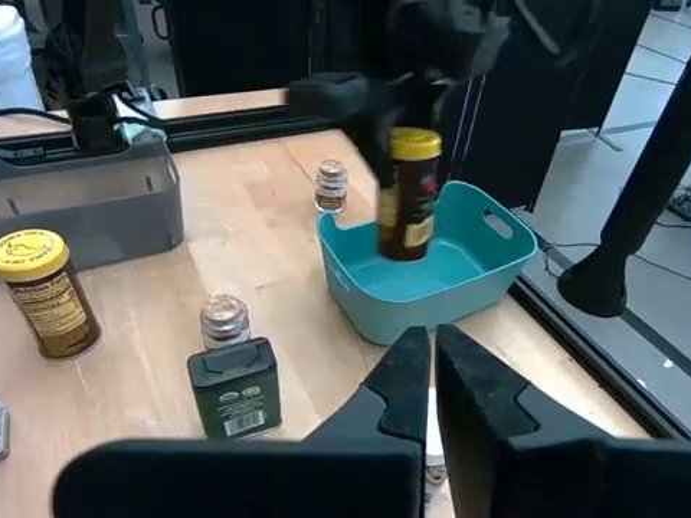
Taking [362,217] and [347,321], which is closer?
[347,321]

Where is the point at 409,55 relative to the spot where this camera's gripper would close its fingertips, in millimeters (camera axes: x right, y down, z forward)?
(25, -160, 211)

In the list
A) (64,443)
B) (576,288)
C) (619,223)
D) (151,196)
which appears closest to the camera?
(64,443)

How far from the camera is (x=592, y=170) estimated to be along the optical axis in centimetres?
254.5

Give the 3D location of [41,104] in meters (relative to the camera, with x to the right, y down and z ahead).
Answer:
(-1.230, -0.628, 1.981)

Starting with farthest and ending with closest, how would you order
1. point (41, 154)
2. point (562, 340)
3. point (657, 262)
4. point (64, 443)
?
point (657, 262) > point (41, 154) > point (562, 340) > point (64, 443)

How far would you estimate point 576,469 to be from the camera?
1.48 inches

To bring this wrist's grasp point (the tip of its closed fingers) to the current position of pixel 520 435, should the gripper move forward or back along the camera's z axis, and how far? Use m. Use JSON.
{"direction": "back", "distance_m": 0.052}

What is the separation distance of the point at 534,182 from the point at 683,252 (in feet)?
2.528

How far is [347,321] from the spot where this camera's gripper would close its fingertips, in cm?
36.2

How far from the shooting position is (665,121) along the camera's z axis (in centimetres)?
126.2

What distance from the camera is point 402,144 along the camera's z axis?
0.359m

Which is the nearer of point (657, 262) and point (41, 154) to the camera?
point (41, 154)

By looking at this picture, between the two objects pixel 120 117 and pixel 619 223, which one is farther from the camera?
pixel 619 223

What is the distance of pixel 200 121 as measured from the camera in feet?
2.432

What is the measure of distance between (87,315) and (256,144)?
39.9cm

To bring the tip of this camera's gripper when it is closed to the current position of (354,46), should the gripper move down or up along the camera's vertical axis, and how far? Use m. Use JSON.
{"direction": "up", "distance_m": 0.170}

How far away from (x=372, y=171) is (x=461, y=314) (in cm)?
17.7

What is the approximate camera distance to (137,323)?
0.454 metres

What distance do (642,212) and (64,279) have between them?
158.8 centimetres

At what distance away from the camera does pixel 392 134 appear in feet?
1.193

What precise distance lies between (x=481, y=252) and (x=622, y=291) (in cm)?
143.0

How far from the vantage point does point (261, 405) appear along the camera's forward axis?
34.9 cm

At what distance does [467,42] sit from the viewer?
292 mm

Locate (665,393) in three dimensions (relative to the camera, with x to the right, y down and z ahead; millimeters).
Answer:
(1042, 438, 1418)

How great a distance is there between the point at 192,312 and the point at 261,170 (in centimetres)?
27.6

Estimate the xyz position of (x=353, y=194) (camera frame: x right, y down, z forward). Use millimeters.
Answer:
(12, -88, 640)
